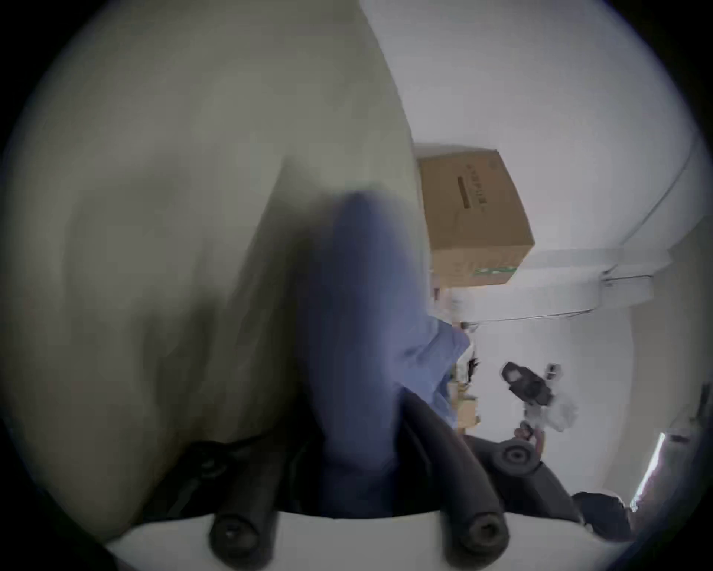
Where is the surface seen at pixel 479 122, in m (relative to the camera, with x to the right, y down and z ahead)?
(0.591, -0.787, 0.697)

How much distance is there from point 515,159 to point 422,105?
24.90 inches

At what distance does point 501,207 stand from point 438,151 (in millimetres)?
452

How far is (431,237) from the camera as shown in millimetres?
892

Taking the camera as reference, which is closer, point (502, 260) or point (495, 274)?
point (502, 260)

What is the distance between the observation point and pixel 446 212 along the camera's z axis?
2.951 feet

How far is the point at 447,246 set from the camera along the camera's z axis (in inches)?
33.44

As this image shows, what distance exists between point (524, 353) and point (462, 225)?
268.6 centimetres

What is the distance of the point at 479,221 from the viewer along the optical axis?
81.9 centimetres

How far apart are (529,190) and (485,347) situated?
229.7 centimetres

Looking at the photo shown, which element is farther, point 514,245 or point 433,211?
point 433,211

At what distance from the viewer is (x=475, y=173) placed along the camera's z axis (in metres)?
0.896

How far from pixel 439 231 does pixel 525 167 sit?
0.773 metres

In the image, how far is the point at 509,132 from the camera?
691 mm

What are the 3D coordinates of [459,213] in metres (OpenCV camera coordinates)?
(0.479, -0.342, 0.871)

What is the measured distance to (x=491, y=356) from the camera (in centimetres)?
250.9

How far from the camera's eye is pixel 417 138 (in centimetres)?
87.5

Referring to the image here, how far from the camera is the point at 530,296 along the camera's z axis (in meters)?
2.208

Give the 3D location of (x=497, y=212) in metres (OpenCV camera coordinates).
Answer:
(0.643, -0.338, 0.793)

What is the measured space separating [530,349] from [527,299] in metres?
0.750

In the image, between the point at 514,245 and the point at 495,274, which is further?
the point at 495,274
